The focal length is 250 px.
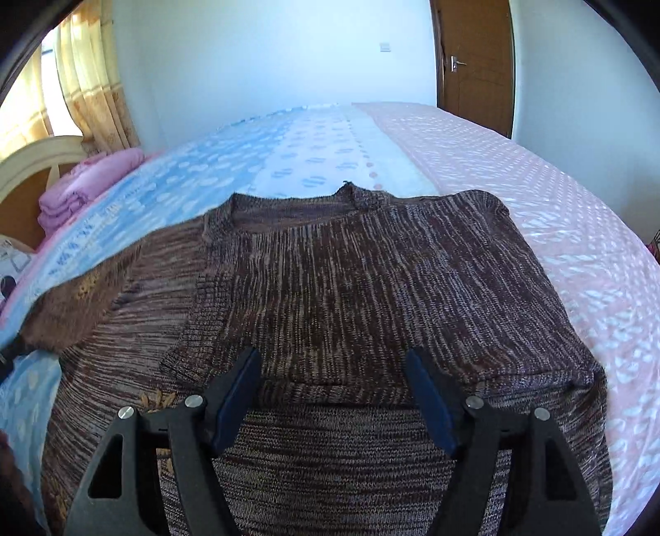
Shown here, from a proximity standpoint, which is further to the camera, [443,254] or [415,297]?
[443,254]

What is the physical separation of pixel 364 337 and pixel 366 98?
7.174 feet

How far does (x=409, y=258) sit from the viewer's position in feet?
0.533

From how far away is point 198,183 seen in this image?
372 millimetres

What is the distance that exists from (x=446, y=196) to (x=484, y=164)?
0.196 metres

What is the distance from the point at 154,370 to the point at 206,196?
0.869 feet

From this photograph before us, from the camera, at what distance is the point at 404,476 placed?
79 millimetres

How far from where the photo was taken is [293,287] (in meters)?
0.158

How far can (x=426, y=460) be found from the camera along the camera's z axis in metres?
0.082

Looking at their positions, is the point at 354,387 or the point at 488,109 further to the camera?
the point at 488,109

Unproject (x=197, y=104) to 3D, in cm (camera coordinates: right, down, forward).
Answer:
(-115.1, -152.3, 152.8)

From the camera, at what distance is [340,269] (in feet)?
0.534

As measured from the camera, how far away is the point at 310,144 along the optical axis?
0.419 m

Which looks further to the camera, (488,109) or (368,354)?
(488,109)

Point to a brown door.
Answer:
[474, 62]

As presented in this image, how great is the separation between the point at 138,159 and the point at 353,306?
147.8cm

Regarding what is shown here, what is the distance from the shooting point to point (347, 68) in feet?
4.812

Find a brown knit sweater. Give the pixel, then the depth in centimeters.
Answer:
(350,288), 15.1 centimeters

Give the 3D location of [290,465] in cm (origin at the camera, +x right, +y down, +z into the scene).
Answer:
(-1.8, 7.8, 8.8)
